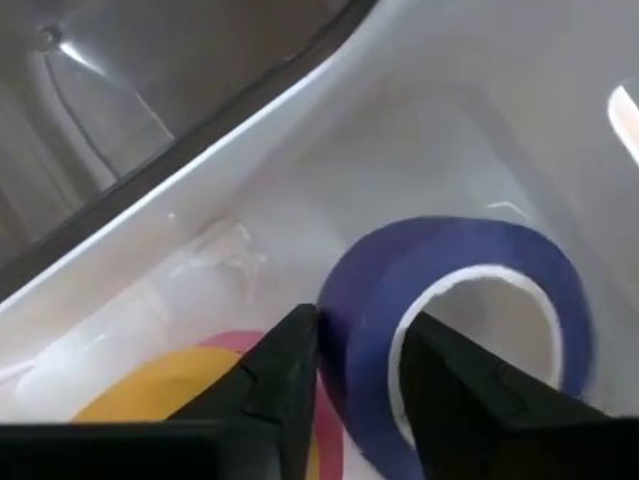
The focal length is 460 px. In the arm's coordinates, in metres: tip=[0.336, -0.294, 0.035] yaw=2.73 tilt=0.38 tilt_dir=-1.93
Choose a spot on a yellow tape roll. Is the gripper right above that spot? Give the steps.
Yellow tape roll: pixel (166, 385)
Where the gripper would land: (361, 321)
Error right in the picture ≈ -0.042 m
Error up in the picture ≈ -0.012 m
Picture right, in the arm's axes = (cos(yaw), sin(yaw)) = (cos(2.73), sin(2.73)) = (-0.916, 0.400)
Picture up, in the arm's axes = (-sin(yaw), cos(yaw)) = (-0.400, -0.916)
Move = error right × picture right + error up × picture up = -0.042 × (-0.916, 0.400) + (-0.012) × (-0.400, -0.916) = (0.043, -0.006) m
Goal = tip + move = (0.336, -0.294) + (0.043, -0.006) = (0.379, -0.300) m
Length of the move = √(0.043² + (-0.006)²) = 0.043 m
Lined up (within 0.02 m)? 0.043 ≥ 0.02, so no
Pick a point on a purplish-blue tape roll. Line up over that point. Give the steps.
Purplish-blue tape roll: pixel (371, 288)
Where the gripper would land: (361, 321)
Error right in the picture ≈ 0.000 m
Error up in the picture ≈ 0.010 m
Picture right, in the arm's axes = (cos(yaw), sin(yaw)) = (cos(2.73), sin(2.73)) = (-0.916, 0.400)
Picture up, in the arm's axes = (-sin(yaw), cos(yaw)) = (-0.400, -0.916)
Move = error right × picture right + error up × picture up = 0.000 × (-0.916, 0.400) + 0.010 × (-0.400, -0.916) = (-0.004, -0.009) m
Goal = tip + move = (0.336, -0.294) + (-0.004, -0.009) = (0.332, -0.303) m
Length of the move = √((-0.004)² + (-0.009)²) = 0.010 m
Already lined up (within 0.02 m)? 0.010 < 0.02, so yes
